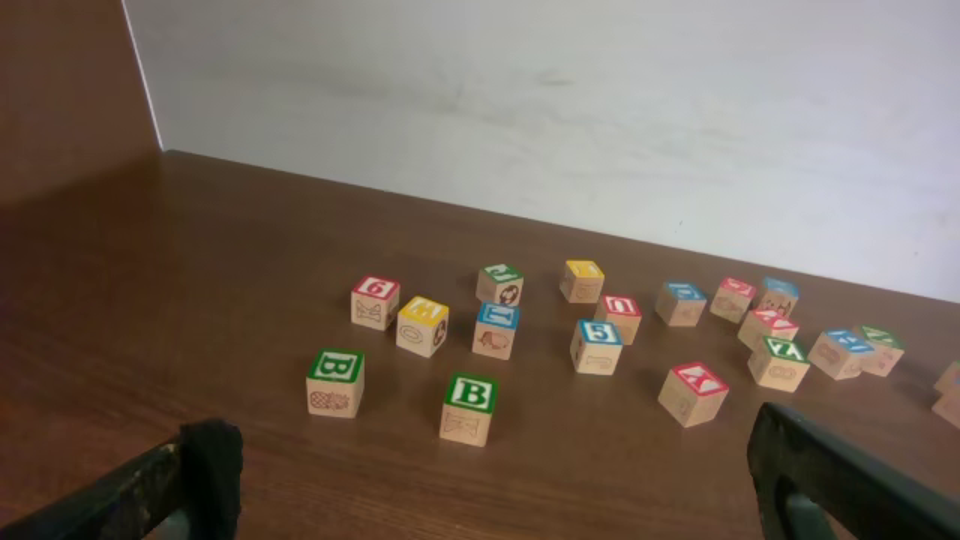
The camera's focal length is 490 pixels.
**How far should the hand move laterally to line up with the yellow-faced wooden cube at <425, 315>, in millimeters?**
41 mm left

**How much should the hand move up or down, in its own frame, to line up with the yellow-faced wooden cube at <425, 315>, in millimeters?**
119 mm down

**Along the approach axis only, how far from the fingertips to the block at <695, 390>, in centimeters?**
Approximately 19 cm

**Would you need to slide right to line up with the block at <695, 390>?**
Yes

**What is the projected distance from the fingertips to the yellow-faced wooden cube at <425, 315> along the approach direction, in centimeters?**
Approximately 24 cm

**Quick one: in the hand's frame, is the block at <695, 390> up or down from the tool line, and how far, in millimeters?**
147 mm down

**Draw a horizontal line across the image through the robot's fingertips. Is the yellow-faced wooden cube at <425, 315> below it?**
No

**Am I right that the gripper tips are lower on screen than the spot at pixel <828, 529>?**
No

